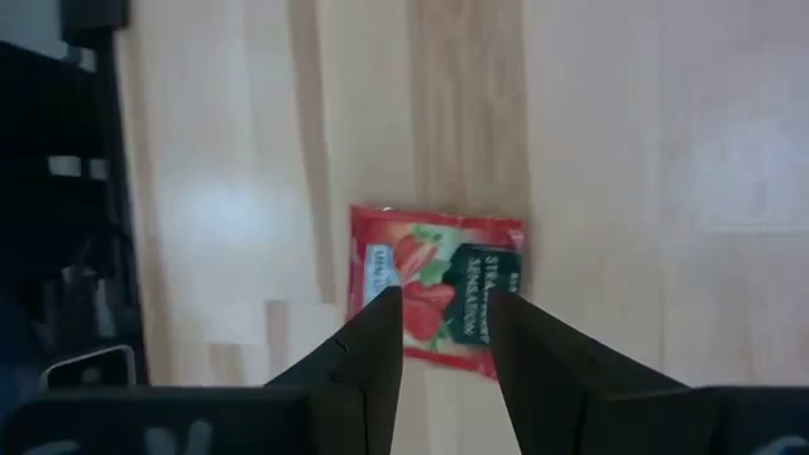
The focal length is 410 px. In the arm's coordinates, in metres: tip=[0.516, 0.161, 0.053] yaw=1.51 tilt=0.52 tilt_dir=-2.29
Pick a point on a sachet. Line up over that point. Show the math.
Sachet: at (435, 285)
Going straight down, the gripper lands at: (488, 272)
Error right in the image: about -0.021 m
Error up in the image: about -0.006 m
Image right, in the arm's axes = (cos(yaw), sin(yaw)) = (cos(1.51), sin(1.51)) = (0.061, 0.998)
Image up, in the arm's axes = (-sin(yaw), cos(yaw)) = (-0.998, 0.061)
Move = error right * image right + error up * image up = -0.021 * (0.061, 0.998) + (-0.006) * (-0.998, 0.061) = (0.005, -0.021) m
Target = tip + move = (0.516, 0.161) + (0.005, -0.021) = (0.521, 0.140) m
Distance to move = sqrt(0.005^2 + (-0.021)^2) = 0.022 m
Lined up to begin with (within 0.02 m)? 0.022 >= 0.02, so no
